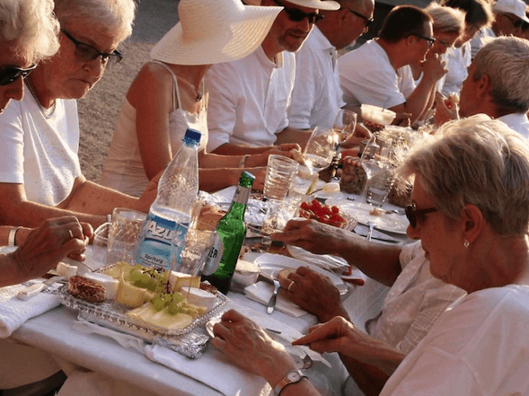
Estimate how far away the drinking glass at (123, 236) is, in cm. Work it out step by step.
Edges: (130, 209), (115, 263)
Physical size parallel to the image plane ≈ 17.5 cm
Size in pixels = √((130 - 115)² + (263 - 209)²) = 56 px
Focal length ≈ 700 px
Depth = focal length · physical size / size in pixels = 700 · 17.5 / 56 = 218.8 cm
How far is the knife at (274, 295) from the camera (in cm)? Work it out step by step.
Edges: (277, 279), (269, 314)
Physical size parallel to the image plane ≈ 11.8 cm
Size in pixels = √((277 - 269)² + (314 - 279)²) = 36 px
Depth = focal length · physical size / size in pixels = 700 · 11.8 / 36 = 229.4 cm
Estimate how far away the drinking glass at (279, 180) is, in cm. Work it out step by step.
Edges: (284, 156), (276, 199)
Physical size parallel to the image plane ≈ 22.1 cm
Size in pixels = √((284 - 276)² + (199 - 156)²) = 44 px
Depth = focal length · physical size / size in pixels = 700 · 22.1 / 44 = 351.6 cm
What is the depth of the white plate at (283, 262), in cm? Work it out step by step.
Edges: (254, 262), (344, 282)
Physical size parallel to the image plane ≈ 35.3 cm
Size in pixels = √((344 - 254)² + (282 - 262)²) = 92 px
Depth = focal length · physical size / size in pixels = 700 · 35.3 / 92 = 268.6 cm
